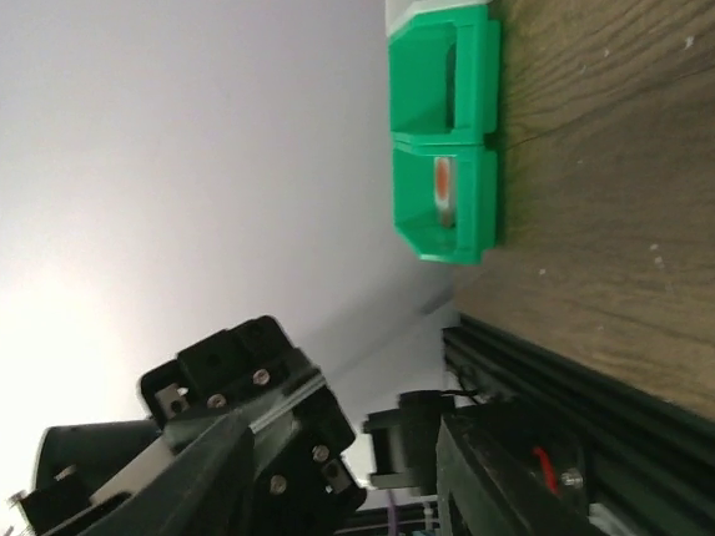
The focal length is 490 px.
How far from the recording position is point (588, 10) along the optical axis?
1.083ft

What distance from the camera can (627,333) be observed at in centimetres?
32.2

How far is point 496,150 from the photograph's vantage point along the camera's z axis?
1.638 feet

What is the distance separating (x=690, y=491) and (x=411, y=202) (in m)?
0.438

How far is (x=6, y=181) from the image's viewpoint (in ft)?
2.256

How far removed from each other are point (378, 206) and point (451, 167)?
7.62 inches

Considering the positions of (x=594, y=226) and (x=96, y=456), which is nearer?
(x=96, y=456)

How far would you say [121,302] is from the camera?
2.369ft

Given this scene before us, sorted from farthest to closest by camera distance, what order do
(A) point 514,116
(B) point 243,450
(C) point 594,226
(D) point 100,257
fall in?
(D) point 100,257, (A) point 514,116, (C) point 594,226, (B) point 243,450

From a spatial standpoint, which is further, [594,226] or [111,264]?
[111,264]

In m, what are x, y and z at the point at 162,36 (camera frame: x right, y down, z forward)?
(-0.288, -0.342, 0.704)

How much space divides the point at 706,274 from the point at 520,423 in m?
0.229

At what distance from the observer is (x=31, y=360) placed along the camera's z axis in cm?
71.2

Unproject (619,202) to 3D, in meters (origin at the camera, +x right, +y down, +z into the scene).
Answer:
(0.169, -0.042, 0.318)

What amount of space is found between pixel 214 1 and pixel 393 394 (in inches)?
25.92

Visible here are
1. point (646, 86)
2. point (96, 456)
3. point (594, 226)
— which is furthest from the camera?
point (594, 226)

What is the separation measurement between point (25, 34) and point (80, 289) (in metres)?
0.378

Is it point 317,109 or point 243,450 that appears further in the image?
point 317,109

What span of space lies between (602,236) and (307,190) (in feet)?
1.576

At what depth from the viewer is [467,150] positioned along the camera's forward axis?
46.9 centimetres

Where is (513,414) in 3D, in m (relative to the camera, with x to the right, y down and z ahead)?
(0.141, 0.133, 0.445)

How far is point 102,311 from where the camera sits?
0.720m

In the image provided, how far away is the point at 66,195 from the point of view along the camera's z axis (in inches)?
27.56
